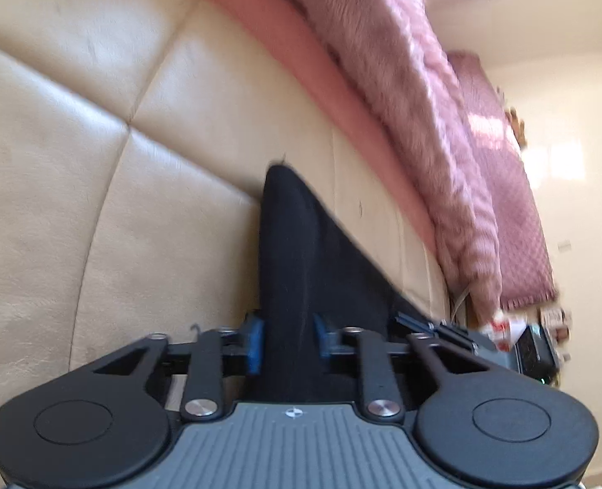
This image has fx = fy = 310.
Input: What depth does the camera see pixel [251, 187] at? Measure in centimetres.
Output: 19.6 centimetres
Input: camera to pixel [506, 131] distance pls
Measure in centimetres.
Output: 168.1 centimetres
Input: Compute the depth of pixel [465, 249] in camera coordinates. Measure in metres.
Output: 0.774 metres
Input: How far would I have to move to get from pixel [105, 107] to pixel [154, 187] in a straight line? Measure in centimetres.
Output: 4.8 centimetres
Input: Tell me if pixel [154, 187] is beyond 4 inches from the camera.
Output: Yes
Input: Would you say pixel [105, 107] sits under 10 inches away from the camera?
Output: Yes
